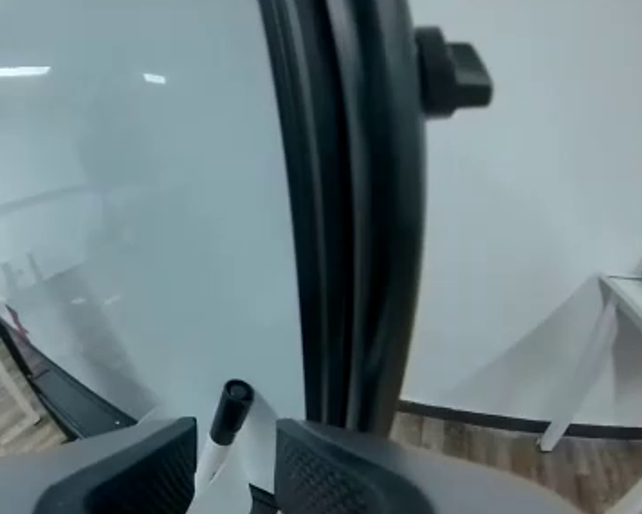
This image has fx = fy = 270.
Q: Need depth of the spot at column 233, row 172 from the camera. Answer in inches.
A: 3.9 inches
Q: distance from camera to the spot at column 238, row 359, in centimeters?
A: 13.0 centimeters
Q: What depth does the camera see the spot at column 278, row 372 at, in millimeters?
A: 124 millimeters
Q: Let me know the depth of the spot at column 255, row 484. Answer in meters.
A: 0.168 meters
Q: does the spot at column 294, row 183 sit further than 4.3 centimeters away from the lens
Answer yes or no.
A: yes
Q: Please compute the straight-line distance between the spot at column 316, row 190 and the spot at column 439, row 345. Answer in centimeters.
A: 122.0 centimeters
